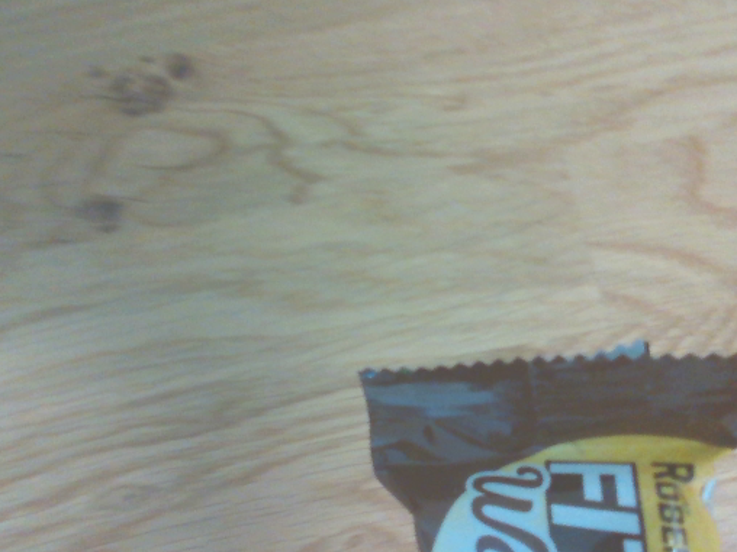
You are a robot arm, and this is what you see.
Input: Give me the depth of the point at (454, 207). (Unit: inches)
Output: 9.1
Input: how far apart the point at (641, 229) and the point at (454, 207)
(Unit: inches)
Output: 1.9
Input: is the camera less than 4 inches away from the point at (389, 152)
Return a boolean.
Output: False
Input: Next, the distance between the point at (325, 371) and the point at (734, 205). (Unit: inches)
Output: 4.6
